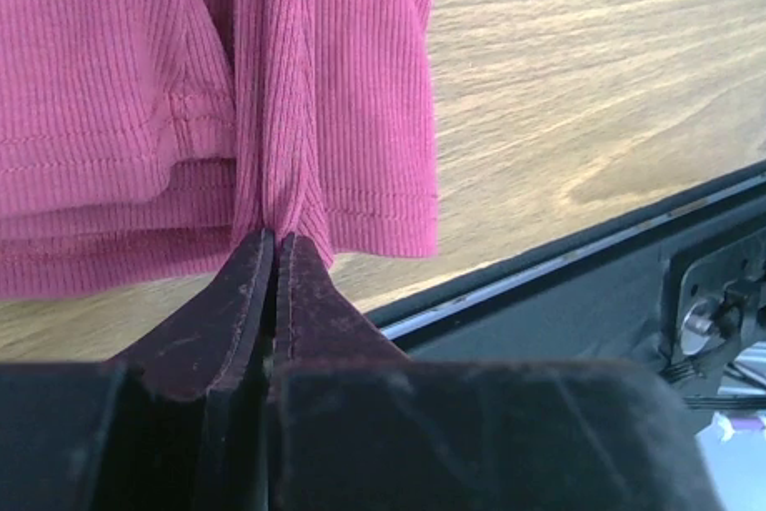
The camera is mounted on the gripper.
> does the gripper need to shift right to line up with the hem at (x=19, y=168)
No.
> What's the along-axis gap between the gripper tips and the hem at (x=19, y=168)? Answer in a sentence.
The fingertips would draw level with the hem at (x=19, y=168) after a forward move of 0.2 inches.
